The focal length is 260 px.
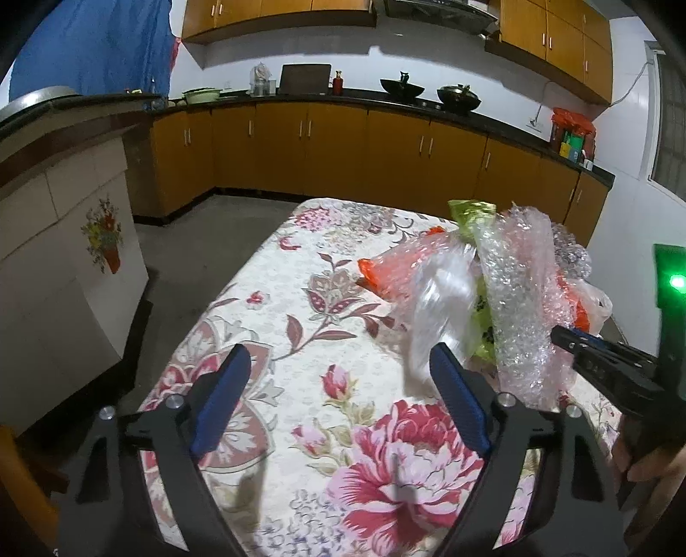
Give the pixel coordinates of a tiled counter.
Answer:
(64,239)

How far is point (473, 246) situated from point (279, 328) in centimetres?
19.8

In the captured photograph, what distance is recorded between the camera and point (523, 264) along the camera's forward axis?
188 millimetres

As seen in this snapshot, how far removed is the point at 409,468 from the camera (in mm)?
147

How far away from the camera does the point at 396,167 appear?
59.56 inches

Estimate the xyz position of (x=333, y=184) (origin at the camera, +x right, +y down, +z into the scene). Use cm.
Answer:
(-5.3, -63.1, 165.7)

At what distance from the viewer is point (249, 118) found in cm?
146.6

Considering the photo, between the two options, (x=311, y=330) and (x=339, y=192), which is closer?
(x=311, y=330)

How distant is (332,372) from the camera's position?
0.700 feet

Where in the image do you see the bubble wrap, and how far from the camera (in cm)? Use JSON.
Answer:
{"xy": [518, 300], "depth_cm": 18.5}

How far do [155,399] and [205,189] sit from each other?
1.938 metres

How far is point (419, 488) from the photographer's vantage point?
0.134 m

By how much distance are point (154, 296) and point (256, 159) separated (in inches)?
45.98

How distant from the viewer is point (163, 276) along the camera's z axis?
1.059 meters

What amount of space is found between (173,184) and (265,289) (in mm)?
1589

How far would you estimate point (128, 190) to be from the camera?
129.3 cm

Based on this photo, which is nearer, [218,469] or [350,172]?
[218,469]

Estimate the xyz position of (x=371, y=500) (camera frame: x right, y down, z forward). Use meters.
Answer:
(0.020, 0.146, 0.128)

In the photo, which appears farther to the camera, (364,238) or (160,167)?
(160,167)
